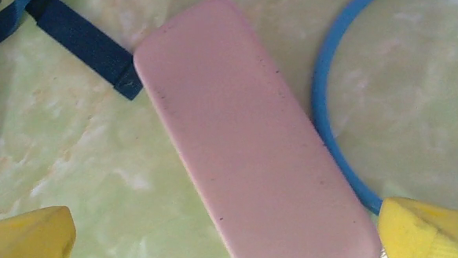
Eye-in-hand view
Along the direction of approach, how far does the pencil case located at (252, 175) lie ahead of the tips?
approx. 5.4 cm
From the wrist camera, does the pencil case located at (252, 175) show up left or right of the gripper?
right
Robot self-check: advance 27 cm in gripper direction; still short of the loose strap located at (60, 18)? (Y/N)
N
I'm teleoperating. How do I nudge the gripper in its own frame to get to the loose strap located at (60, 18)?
left 11.8 cm, then up 3.1 cm, then forward 15.6 cm
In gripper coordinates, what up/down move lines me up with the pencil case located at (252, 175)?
down 2.8 cm
